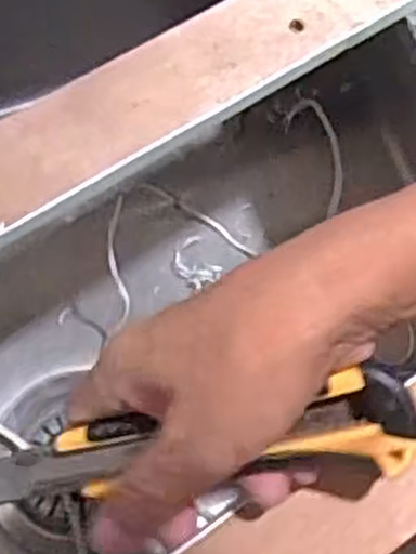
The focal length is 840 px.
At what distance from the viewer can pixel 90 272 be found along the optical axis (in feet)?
2.00

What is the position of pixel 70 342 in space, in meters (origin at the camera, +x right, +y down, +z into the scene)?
(-0.092, 0.043, 0.608)

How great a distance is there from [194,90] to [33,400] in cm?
28.6

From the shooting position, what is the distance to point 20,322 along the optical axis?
0.61 metres

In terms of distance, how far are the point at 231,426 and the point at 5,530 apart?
0.34 m

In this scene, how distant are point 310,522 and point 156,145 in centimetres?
17.0

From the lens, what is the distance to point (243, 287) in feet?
0.97

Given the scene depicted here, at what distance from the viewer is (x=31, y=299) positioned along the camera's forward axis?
0.61 metres

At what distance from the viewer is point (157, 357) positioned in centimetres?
30.7

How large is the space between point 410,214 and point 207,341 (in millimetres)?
82

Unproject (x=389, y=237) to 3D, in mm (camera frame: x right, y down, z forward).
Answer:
(61, -13, 280)

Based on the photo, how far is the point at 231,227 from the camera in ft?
2.02

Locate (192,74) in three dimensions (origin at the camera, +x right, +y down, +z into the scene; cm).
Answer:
(-0.8, -9.5, 39.2)

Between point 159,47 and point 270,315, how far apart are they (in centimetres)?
17.2

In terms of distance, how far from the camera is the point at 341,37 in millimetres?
393

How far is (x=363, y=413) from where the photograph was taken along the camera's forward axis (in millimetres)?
322

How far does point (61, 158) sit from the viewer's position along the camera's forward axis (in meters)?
0.38
